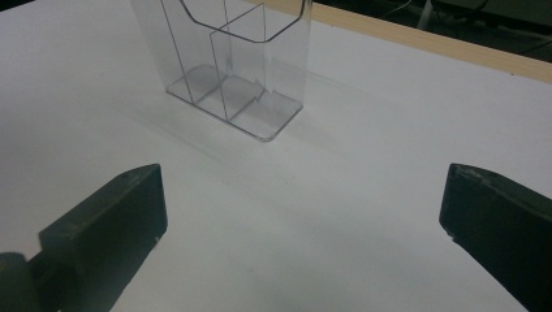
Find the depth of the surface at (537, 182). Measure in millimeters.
Somewhere near 198 mm.
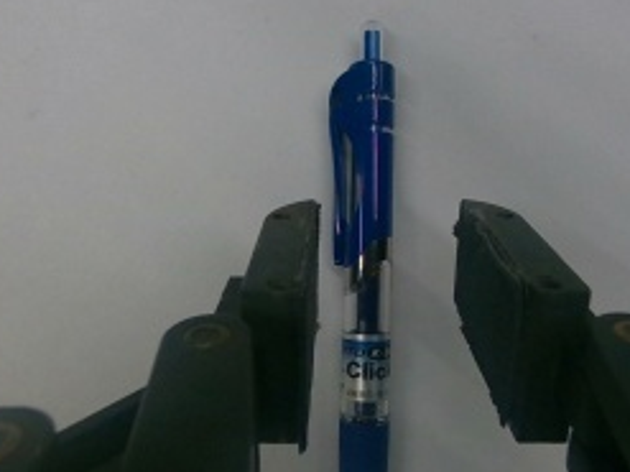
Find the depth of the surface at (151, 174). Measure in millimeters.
Somewhere near 143 mm.
